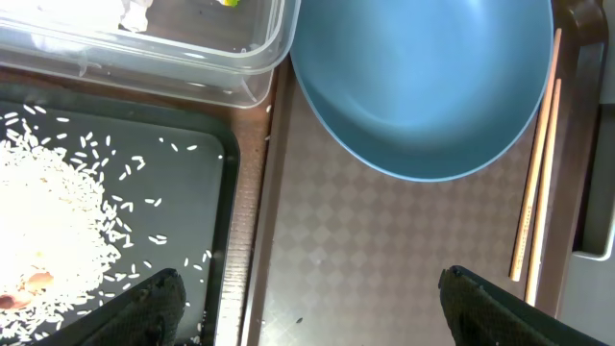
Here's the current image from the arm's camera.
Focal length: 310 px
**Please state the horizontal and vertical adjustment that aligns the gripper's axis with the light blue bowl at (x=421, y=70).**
Right by 9.4 centimeters / up by 3.5 centimeters.

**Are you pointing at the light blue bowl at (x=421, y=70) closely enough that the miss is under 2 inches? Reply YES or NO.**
NO

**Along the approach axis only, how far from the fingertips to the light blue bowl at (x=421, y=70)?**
Approximately 20.3 centimeters.

